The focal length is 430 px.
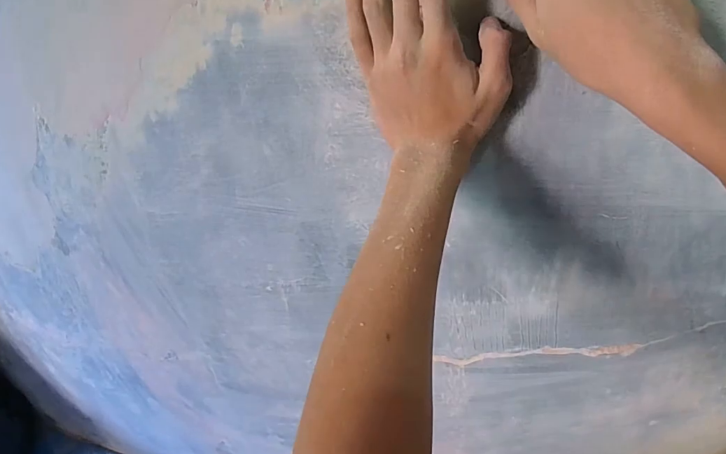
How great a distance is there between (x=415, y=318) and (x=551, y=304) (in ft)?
0.727

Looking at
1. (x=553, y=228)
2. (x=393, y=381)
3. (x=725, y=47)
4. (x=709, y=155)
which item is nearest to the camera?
(x=709, y=155)

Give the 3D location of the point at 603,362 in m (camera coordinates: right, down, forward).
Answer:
(0.269, 0.160, 0.422)

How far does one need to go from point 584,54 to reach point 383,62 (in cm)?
14.1

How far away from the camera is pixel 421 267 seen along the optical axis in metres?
0.244

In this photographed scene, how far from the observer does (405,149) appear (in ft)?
0.979

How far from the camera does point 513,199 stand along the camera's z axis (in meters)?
0.342

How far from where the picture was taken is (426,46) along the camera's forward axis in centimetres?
25.7

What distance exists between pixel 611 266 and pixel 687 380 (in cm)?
25.0

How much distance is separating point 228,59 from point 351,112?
0.386ft

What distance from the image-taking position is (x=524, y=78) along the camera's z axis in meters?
0.289

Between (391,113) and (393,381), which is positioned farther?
(391,113)

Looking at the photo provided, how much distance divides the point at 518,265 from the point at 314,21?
275mm

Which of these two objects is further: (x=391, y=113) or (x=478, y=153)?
(x=478, y=153)

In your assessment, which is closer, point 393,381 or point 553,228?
point 393,381

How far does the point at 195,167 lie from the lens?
15.59 inches

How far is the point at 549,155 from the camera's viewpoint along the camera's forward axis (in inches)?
12.40

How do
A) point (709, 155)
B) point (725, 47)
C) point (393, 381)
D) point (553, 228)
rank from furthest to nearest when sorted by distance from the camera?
point (553, 228) → point (725, 47) → point (393, 381) → point (709, 155)

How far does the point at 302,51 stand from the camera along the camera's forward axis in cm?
31.7

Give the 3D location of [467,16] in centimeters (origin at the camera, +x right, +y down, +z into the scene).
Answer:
(6.7, -15.1, 27.5)

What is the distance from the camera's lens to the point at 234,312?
485 millimetres

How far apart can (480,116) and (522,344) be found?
264mm

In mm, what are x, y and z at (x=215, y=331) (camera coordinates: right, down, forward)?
(-193, 127, 514)
